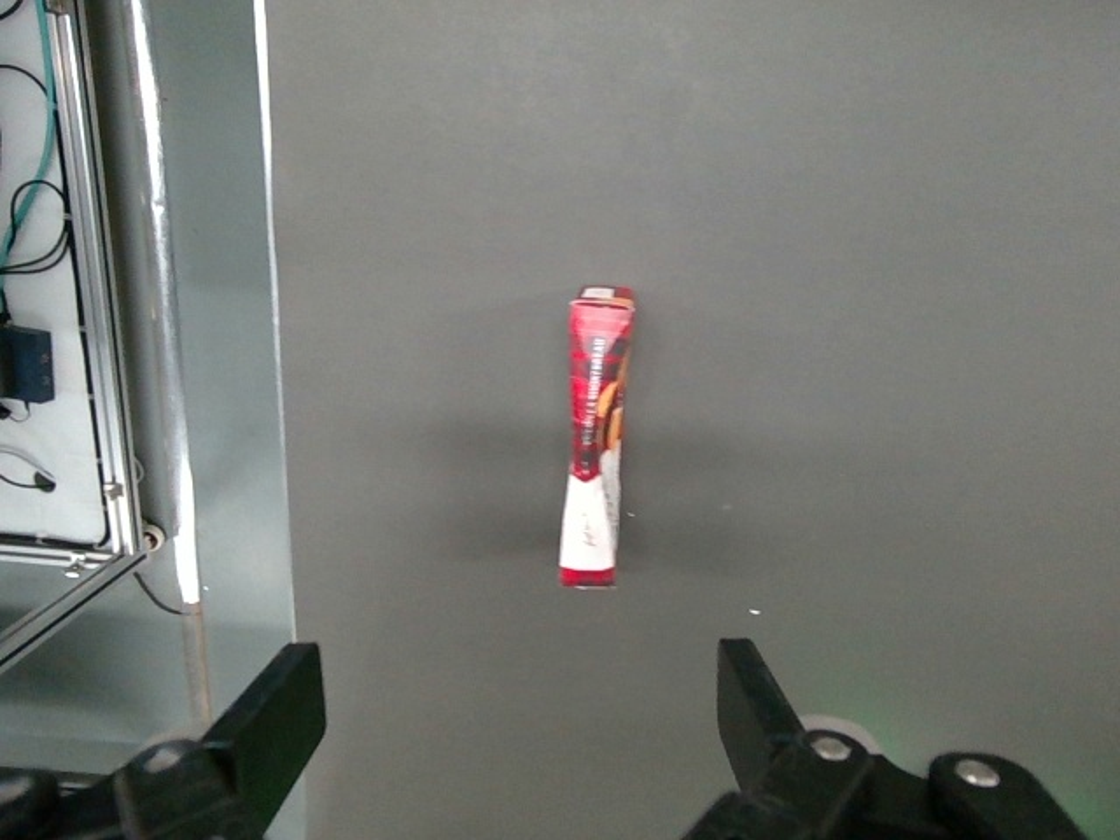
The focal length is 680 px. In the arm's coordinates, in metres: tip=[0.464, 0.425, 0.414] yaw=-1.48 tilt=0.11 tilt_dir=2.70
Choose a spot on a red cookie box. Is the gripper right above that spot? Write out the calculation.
Red cookie box: pixel (595, 440)
Where the gripper would land: (569, 387)
Offset right in the image ~ 0.018 m
Offset up in the image ~ -0.036 m
Image right, in the arm's axes = (cos(yaw), sin(yaw)) = (cos(-1.48), sin(-1.48)) = (0.091, -0.996)
Image up, in the arm's axes = (-sin(yaw), cos(yaw)) = (0.996, 0.091)
Move = offset right * image right + offset up * image up = 0.018 * (0.091, -0.996) + (-0.036) * (0.996, 0.091) = (-0.034, -0.021) m
Target = tip + move = (0.464, 0.425) + (-0.034, -0.021) = (0.430, 0.404) m
Length of the move = sqrt((-0.034)**2 + (-0.021)**2) = 0.040 m
Lined up (within 0.02 m)? 0.040 >= 0.02, so no
